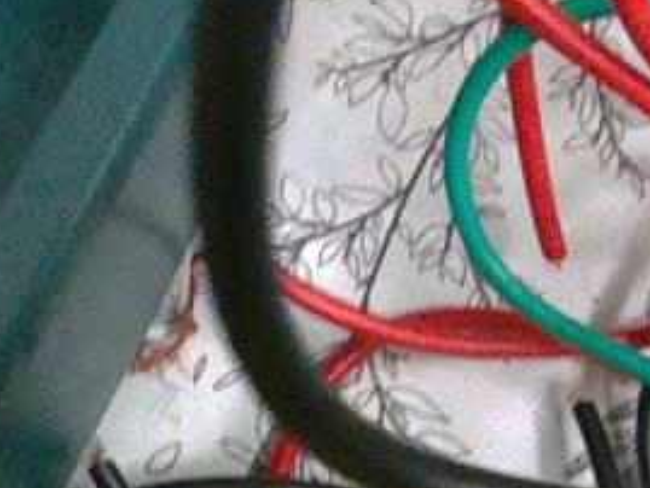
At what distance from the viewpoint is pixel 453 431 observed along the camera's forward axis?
124mm

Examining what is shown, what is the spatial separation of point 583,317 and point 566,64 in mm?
40

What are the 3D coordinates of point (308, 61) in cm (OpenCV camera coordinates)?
(-0.2, -2.7, 14.3)

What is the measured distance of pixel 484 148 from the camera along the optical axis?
0.137m

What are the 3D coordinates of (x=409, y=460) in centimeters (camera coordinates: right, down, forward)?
(0.5, 1.2, 5.2)

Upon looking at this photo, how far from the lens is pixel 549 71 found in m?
0.141

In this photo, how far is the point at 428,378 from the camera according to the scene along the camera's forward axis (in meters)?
0.126

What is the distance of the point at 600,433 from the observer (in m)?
0.119

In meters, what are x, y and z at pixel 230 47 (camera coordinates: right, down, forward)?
(-0.004, -0.009, 0.042)

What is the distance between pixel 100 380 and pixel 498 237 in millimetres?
59

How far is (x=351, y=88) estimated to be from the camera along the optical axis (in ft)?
0.463

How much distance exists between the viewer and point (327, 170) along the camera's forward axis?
0.449 ft

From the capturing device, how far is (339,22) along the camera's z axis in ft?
0.476

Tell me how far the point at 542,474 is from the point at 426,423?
0.017m

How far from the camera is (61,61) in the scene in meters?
0.140
